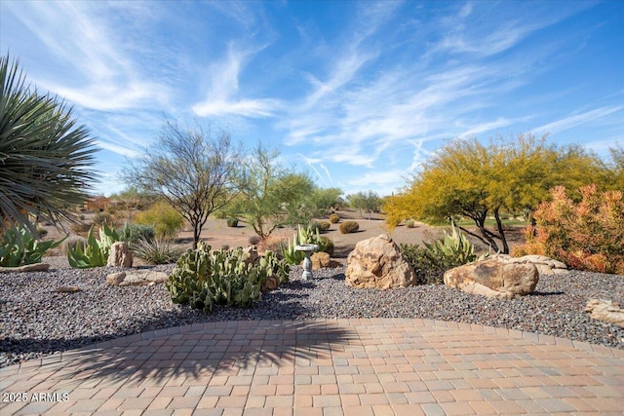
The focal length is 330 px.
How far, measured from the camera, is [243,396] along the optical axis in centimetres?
289

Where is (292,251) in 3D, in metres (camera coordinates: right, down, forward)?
(-0.61, 1.40, 10.53)

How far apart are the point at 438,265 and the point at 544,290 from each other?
6.30 feet

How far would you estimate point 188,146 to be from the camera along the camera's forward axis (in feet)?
48.4

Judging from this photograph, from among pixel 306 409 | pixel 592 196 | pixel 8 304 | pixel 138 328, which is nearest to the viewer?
pixel 306 409

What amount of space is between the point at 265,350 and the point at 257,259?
185 inches

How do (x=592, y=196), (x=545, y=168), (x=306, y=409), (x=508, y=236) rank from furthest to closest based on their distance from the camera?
1. (x=508, y=236)
2. (x=545, y=168)
3. (x=592, y=196)
4. (x=306, y=409)

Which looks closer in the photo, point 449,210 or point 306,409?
point 306,409

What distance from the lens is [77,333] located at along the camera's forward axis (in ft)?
14.1

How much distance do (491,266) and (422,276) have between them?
1.52 metres

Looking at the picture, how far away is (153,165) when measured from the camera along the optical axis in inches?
584

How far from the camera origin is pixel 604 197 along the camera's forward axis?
25.2ft

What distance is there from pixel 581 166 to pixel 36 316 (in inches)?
682

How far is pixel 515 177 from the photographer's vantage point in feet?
38.7

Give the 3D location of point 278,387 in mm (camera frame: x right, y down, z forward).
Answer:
(-310, 1652, 3029)

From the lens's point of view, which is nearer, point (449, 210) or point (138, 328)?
point (138, 328)

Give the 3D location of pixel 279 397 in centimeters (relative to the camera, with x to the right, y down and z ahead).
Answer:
(-29, 166, 288)

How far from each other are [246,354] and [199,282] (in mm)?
2288

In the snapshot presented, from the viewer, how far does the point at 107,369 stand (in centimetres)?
335

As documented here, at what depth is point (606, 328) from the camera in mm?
4281

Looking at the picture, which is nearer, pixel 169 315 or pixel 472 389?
pixel 472 389

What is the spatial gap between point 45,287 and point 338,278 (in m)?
6.06

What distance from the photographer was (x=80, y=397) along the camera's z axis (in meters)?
2.88
